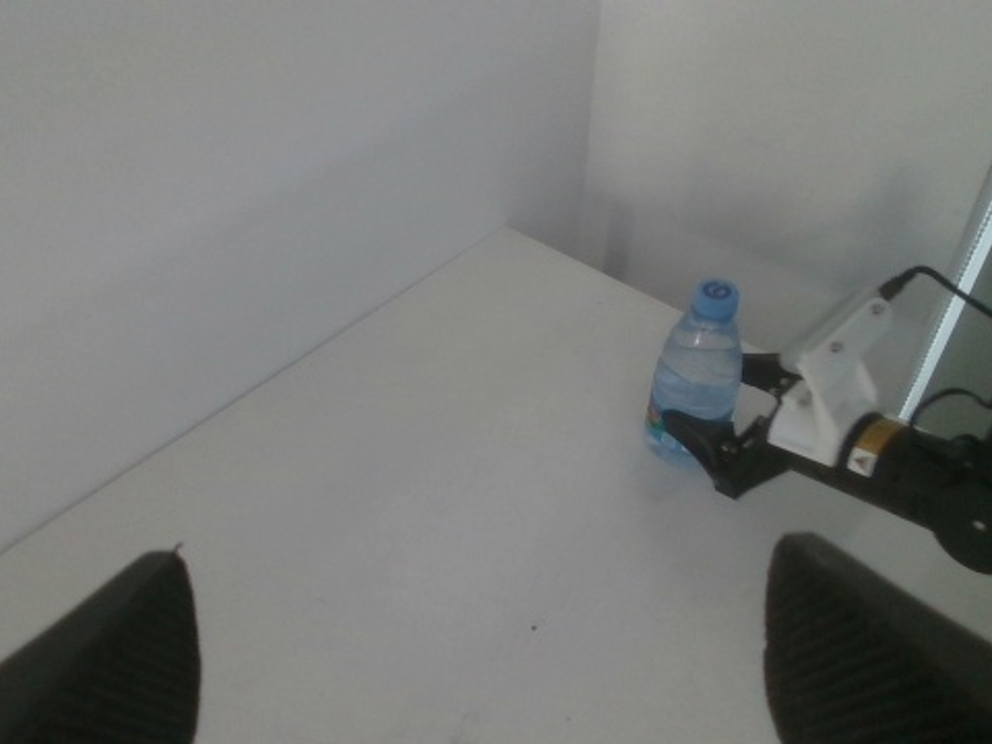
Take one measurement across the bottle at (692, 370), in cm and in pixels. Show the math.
True size ~ 5.8 cm
Edge pixels: (657, 362), (738, 382)
Size in the image = sqrt((738 - 657)**2 + (382 - 362)**2) = 83 px
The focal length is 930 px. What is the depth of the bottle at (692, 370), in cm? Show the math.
Depth = focal length * true size / size in the image = 930 * 5.8 / 83 = 65.0 cm
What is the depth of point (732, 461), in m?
0.65
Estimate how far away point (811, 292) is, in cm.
95.0
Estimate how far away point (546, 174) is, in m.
1.02
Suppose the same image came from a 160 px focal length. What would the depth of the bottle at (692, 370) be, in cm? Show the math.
Depth = focal length * true size / size in the image = 160 * 5.8 / 83 = 11.2 cm
